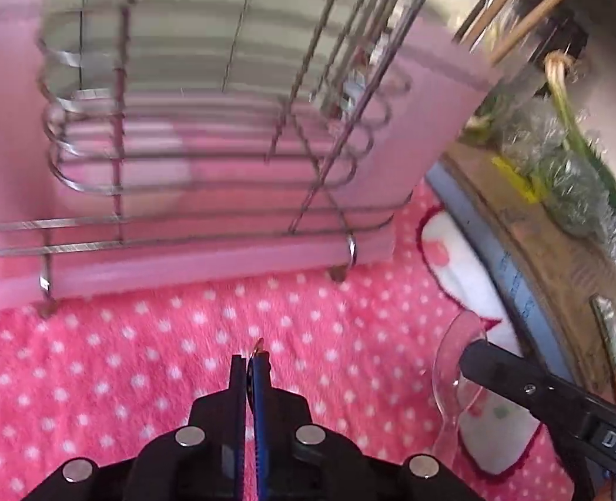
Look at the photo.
<question>What's the depth to the pink dotted towel at (30, 381), in centimeters? Round it.</question>
<answer>13</answer>
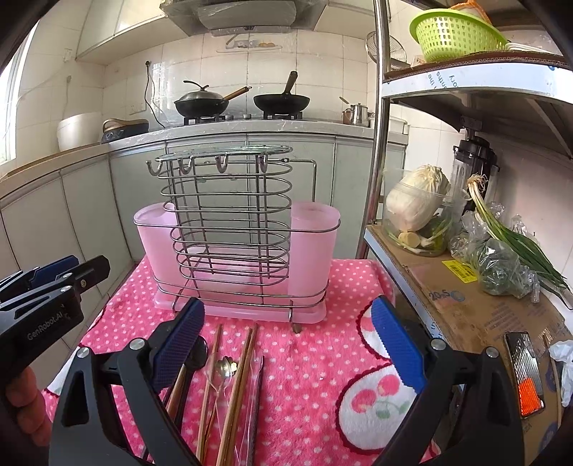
<question>What's the depth to the cabbage at (415, 200), in centimeters? Round it.</question>
<answer>40</answer>
